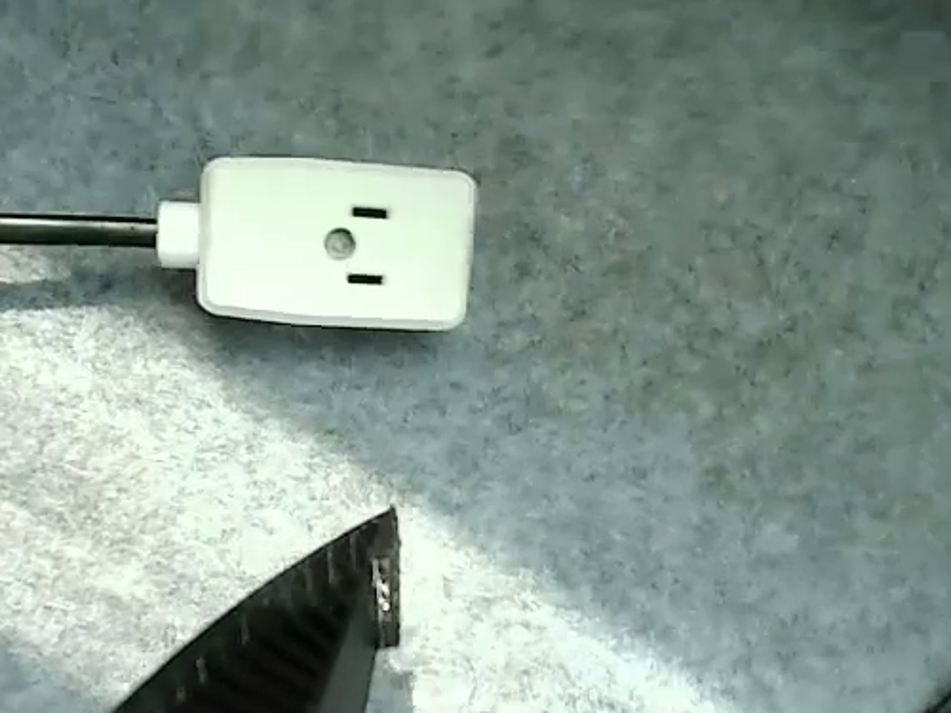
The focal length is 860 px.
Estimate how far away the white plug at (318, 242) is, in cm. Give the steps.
Physical span ~ 5.6 cm
Endpoints: (159, 231), (470, 253)
Span in the image = sqrt((470 - 159)**2 + (253 - 231)**2) = 312 px
Distance = focal length * physical span / span in the image = 860 * 5.6 / 312 = 15.4 cm
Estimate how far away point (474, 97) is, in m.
0.17
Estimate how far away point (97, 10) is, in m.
0.16
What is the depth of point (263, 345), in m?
0.18
